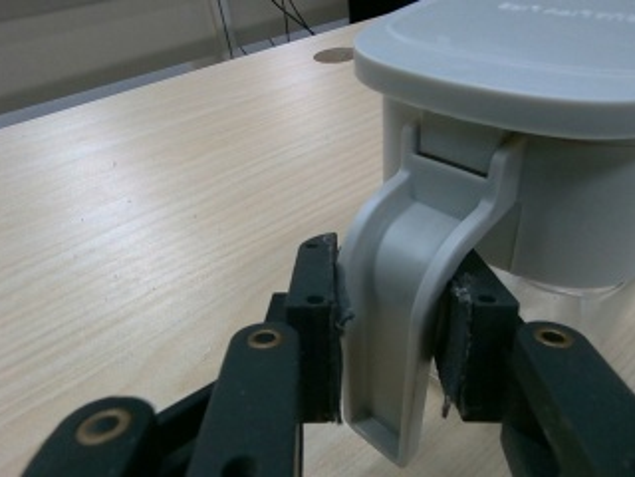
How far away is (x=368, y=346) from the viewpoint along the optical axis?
0.09 metres

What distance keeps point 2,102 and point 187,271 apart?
4.771 ft

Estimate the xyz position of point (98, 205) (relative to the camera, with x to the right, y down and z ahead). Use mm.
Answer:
(-141, -21, 288)

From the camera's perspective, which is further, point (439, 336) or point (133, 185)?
point (133, 185)

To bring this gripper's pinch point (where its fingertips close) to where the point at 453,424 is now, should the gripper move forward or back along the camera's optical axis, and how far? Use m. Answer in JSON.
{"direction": "forward", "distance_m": 0.028}

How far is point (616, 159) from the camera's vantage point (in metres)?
0.07

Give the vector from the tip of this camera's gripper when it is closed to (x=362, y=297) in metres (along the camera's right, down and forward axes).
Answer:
(-0.009, 0.004, -0.027)

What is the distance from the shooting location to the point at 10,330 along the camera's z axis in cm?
21.0

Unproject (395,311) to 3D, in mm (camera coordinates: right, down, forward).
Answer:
(15, 14, 83)

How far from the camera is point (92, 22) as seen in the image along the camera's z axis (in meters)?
1.36

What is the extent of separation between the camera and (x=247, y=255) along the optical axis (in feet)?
0.75

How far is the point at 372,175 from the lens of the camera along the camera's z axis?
268mm

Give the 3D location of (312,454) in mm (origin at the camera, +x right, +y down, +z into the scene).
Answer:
(-1, 72, 145)

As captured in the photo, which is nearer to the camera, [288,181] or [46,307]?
[46,307]

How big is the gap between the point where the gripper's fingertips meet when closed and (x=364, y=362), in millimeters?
28

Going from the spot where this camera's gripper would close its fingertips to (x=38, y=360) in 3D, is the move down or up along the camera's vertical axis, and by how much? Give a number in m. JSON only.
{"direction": "down", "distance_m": 0.045}

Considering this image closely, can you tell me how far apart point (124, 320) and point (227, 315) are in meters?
0.05

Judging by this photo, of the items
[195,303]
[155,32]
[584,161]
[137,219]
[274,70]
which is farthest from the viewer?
[155,32]

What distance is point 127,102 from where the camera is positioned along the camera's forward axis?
42.8cm

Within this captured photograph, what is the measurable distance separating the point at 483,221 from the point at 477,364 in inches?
0.99

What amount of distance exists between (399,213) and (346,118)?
10.51 inches

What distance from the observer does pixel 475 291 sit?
7.5cm

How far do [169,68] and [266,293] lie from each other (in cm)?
157.2

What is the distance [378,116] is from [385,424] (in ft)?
0.90

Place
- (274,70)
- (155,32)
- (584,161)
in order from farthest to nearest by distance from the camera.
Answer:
(155,32) > (274,70) > (584,161)

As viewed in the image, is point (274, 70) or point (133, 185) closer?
point (133, 185)

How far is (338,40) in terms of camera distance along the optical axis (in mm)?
501
